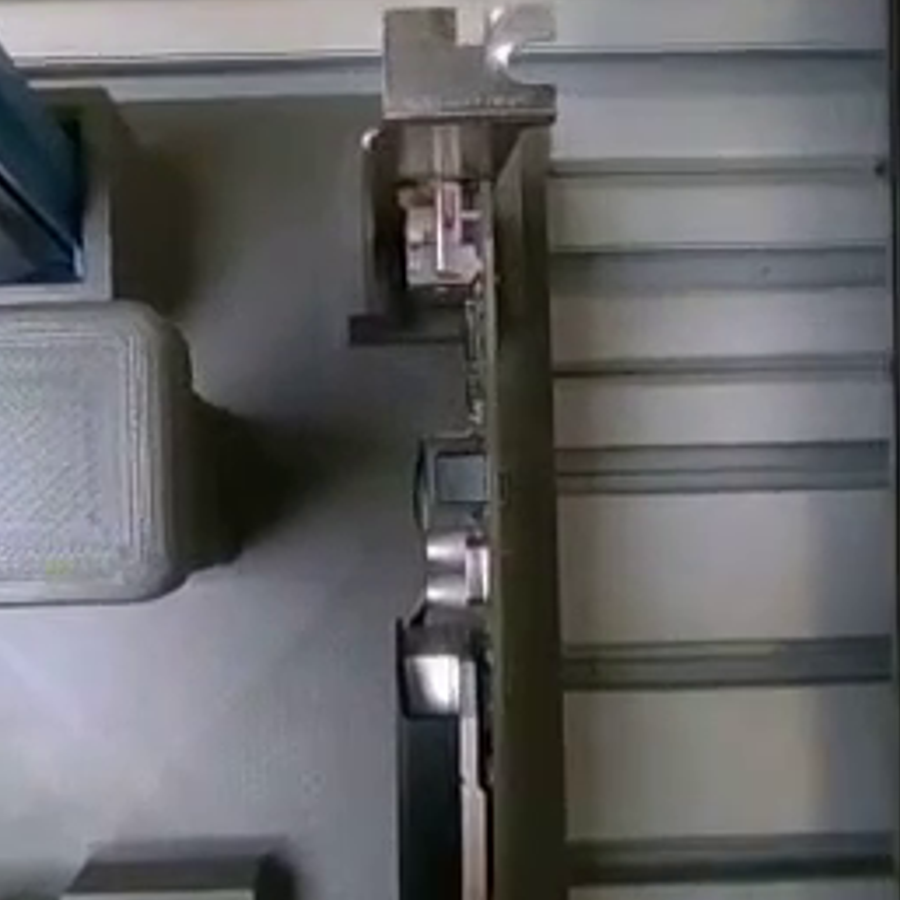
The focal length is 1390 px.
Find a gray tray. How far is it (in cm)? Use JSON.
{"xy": [281, 733], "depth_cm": 27.0}
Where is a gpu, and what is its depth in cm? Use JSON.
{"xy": [471, 733], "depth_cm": 19.5}
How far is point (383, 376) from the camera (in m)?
0.27
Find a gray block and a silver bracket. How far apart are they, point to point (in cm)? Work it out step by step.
Gray block: at (36, 453), depth ≈ 13.1 cm
Silver bracket: at (453, 68), depth ≈ 15.0 cm
Difference in the image plane ≈ 5.9 cm
Depth difference = 15.0 - 13.1 = 1.9 cm
Total distance = √(difference in the image plane² + depth difference²) = √(5.9² + 1.9²) = 6.2 cm
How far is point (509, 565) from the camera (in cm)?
26.2
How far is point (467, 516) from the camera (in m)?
0.20
